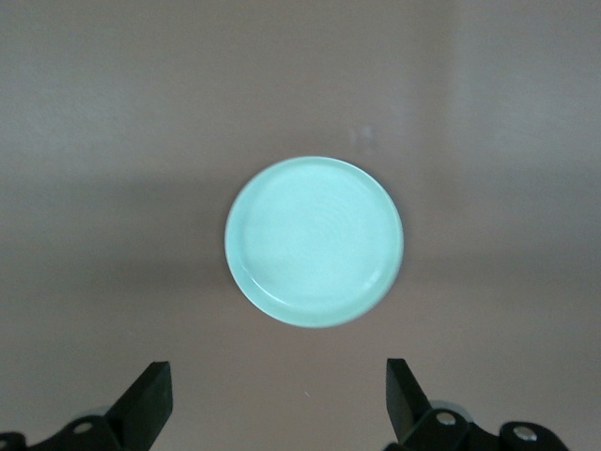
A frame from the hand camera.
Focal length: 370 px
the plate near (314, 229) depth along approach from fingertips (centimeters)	23.6
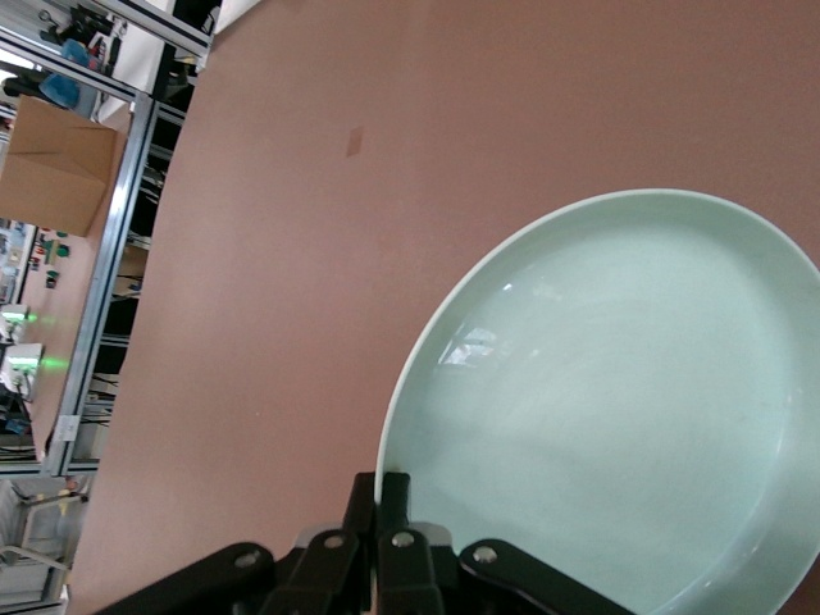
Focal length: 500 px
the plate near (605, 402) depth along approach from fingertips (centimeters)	1.7
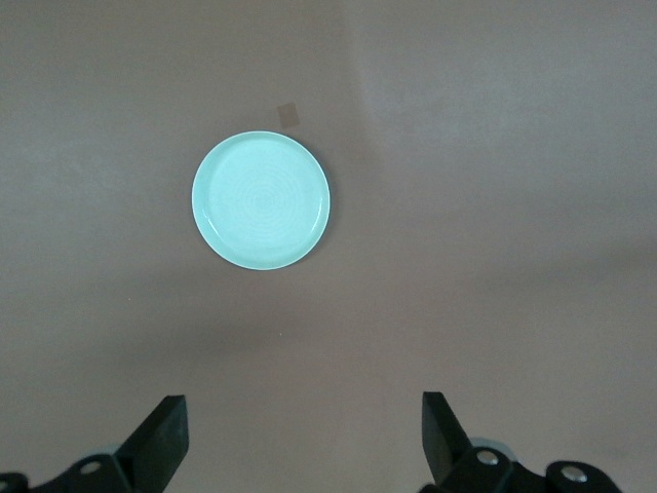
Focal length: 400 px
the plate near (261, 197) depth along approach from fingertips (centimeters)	39.0
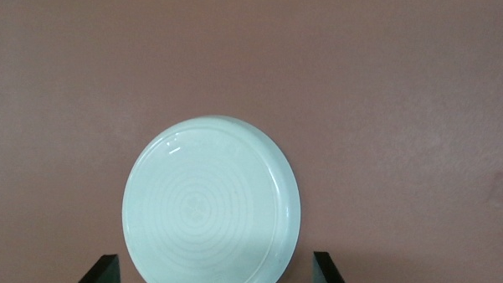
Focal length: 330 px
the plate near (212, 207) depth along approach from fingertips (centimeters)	11.4
